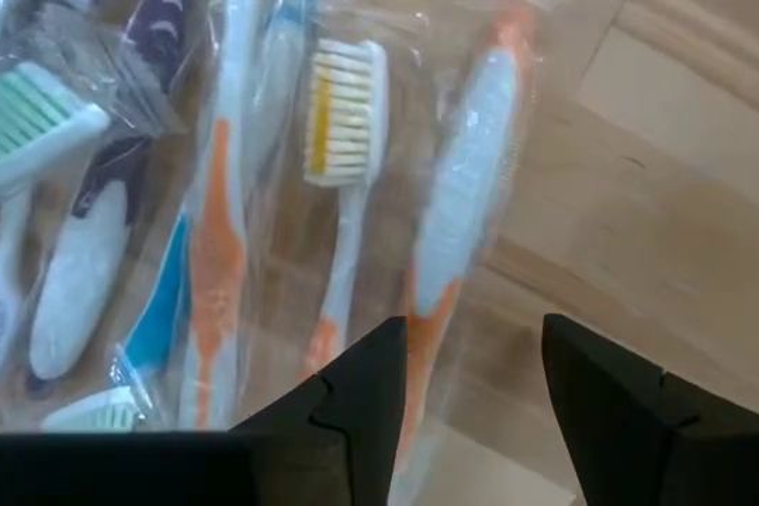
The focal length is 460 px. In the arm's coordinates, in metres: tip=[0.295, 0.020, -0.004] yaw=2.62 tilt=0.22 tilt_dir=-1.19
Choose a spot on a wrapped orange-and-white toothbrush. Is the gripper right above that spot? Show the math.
Wrapped orange-and-white toothbrush: at (451, 231)
Spot straight below the gripper: (484, 319)
Gap right in the picture ≈ -0.008 m
Gap up in the picture ≈ 0.023 m
Picture right, in the arm's axes = (cos(yaw), sin(yaw)) = (cos(2.62), sin(2.62)) = (-0.867, 0.498)
Picture up, in the arm's axes = (-sin(yaw), cos(yaw)) = (-0.498, -0.867)
Move = gap right × picture right + gap up × picture up = -0.008 × (-0.867, 0.498) + 0.023 × (-0.498, -0.867) = (-0.005, -0.024) m
Goal = tip + move = (0.295, 0.020) + (-0.005, -0.024) = (0.290, -0.004) m
Length of the move = √((-0.005)² + (-0.024)²) = 0.025 m
Lined up (within 0.02 m)? 0.025 ≥ 0.02, so no
